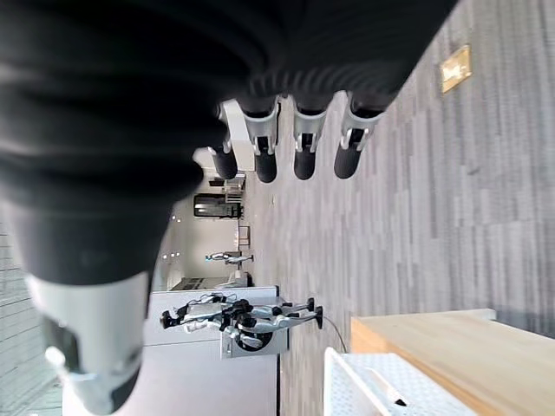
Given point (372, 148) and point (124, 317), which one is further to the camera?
point (372, 148)

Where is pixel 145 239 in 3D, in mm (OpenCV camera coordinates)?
(-37, 6, 86)

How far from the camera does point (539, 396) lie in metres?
0.387

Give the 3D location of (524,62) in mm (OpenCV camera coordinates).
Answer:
(659, -403, 687)

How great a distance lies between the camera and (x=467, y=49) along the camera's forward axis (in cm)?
83.8

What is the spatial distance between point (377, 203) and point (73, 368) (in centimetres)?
138.5

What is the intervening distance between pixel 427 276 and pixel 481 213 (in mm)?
317

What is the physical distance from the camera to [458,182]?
2.928 feet

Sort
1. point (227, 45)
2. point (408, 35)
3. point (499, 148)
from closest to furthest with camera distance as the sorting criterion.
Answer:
point (227, 45) < point (408, 35) < point (499, 148)

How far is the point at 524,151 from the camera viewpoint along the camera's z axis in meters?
0.703

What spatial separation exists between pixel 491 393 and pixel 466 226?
2.004 feet

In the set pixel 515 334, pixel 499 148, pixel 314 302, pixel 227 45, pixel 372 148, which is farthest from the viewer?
pixel 314 302

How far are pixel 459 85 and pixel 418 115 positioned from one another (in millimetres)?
184

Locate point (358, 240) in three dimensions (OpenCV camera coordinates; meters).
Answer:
(0.517, 0.107, 1.515)

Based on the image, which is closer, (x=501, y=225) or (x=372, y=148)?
(x=501, y=225)

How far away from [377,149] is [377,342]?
1.012m

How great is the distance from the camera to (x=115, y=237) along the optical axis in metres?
0.080

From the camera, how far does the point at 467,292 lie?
87.2 centimetres

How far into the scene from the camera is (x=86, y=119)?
63 millimetres

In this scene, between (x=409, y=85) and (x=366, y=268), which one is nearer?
(x=409, y=85)

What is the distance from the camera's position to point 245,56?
75 millimetres

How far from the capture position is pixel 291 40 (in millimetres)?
82

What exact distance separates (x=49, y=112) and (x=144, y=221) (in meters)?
0.034
